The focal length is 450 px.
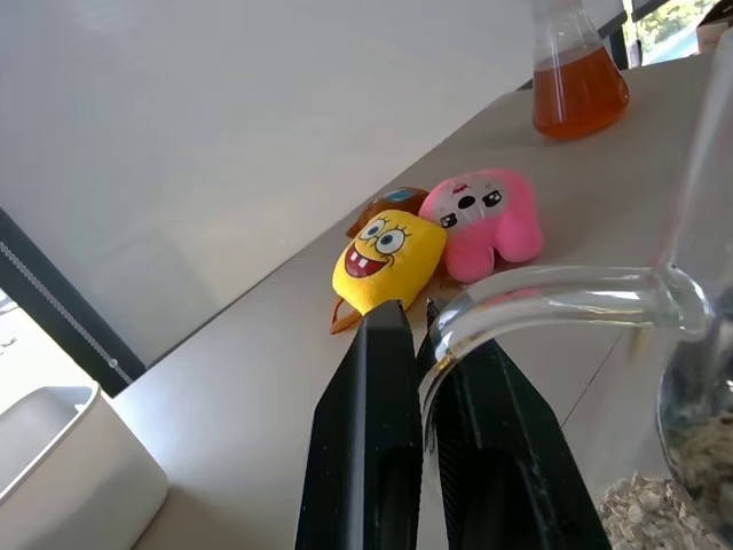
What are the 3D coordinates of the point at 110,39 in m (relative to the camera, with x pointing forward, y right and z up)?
(0.534, -0.309, 0.287)

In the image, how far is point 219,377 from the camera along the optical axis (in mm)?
397

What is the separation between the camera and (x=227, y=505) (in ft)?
0.886

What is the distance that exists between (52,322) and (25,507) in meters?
0.407

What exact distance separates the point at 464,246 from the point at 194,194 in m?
0.425

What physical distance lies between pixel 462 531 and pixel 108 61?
0.646 m

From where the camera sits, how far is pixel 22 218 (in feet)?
1.692

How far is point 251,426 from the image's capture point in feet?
1.056

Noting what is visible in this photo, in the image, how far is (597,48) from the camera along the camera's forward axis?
436mm

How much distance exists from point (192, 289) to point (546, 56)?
511 millimetres

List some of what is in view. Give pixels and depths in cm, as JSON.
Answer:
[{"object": "pink plush toy", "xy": [487, 221], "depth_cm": 33.5}]

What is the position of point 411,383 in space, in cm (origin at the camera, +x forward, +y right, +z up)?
(6.7, 0.6, -1.5)

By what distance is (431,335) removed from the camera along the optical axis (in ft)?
0.253

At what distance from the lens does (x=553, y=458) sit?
6.1cm

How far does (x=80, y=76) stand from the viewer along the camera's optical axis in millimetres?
526

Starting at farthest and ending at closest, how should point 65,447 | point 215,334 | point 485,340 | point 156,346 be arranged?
point 156,346
point 215,334
point 65,447
point 485,340

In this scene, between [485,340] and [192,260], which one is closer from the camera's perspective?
[485,340]

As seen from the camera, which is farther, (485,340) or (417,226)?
(417,226)
